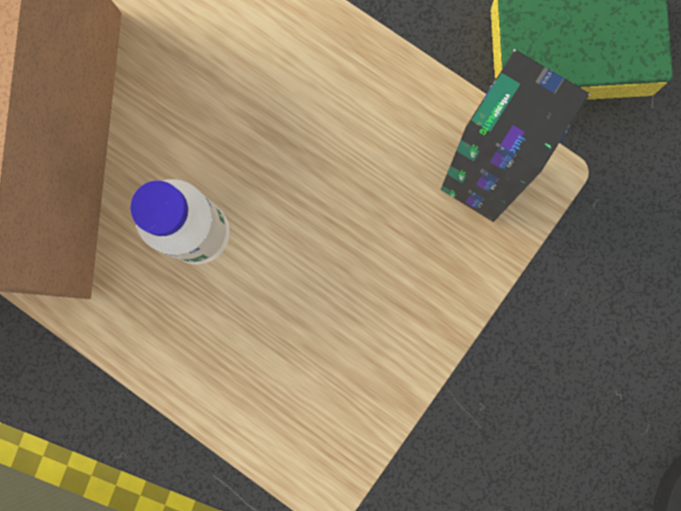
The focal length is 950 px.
1. Estimate the camera's range to the bottle at <179, 221>. Use millimeters.
521 mm.
2. Camera distance of the box at <511, 135>, in millimeters?
448 mm.
3. How far is the point at <461, 21> from me, looking through this camera, in millimeters?
646 mm.
4. What is the Euclidean distance between the box at <511, 135> and the sponge at <588, 32>, in millimeters?
191 mm.
5. Tell me how far into the scene the sponge at <588, 32> sits, measured from the camera. Use millimeters.
601 mm.
6. Measure the point at <86, 160> to the bottle at <179, 221>, straight line. Use millimeters.
119 mm.
7. Which sits closer to the camera, the point at <31, 269> or the point at <124, 201>, in this frame?
The point at <31, 269>.
8. If I drew a straight line from the point at <461, 21> to the point at <120, 266>, how long would it be, in millimeters?
285 mm.
